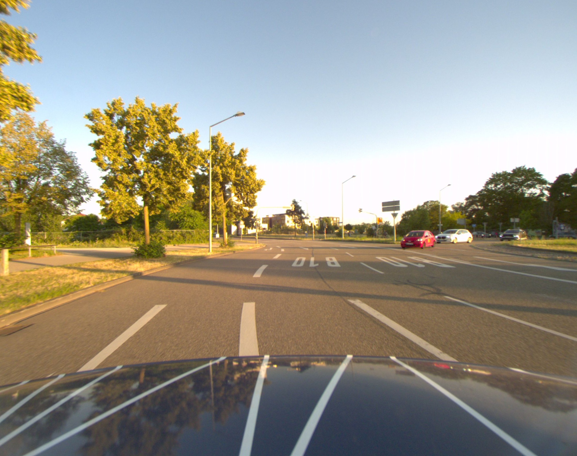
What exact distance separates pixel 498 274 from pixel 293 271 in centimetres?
694

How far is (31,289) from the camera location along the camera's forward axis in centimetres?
658

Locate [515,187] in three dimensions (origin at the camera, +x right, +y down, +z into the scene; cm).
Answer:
(6516, -1171, 7799)

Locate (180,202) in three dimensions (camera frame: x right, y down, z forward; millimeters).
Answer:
(-6424, -1507, 13915)

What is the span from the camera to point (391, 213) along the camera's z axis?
2990cm

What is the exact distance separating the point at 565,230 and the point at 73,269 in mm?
85273

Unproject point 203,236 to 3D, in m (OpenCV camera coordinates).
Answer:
(-13.15, 1.31, 36.05)

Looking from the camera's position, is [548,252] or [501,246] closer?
[548,252]

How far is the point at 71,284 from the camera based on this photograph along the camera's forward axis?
7.19m

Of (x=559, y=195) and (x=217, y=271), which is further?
(x=559, y=195)

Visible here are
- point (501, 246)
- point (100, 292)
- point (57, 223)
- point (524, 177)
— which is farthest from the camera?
point (524, 177)

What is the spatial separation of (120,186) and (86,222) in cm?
8285

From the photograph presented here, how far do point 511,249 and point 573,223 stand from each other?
6061 centimetres

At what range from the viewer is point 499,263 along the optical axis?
39.0 feet

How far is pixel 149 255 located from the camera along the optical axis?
12735 millimetres

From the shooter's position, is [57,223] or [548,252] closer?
[548,252]

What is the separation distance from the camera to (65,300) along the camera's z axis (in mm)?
5464

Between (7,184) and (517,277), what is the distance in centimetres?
2519

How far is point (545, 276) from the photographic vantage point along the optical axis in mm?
8566

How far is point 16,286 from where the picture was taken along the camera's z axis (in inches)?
273

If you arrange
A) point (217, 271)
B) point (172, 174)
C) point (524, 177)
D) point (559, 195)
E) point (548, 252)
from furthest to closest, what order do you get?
1. point (524, 177)
2. point (559, 195)
3. point (548, 252)
4. point (172, 174)
5. point (217, 271)

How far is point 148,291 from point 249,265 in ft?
18.5

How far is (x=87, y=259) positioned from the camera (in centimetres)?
1333
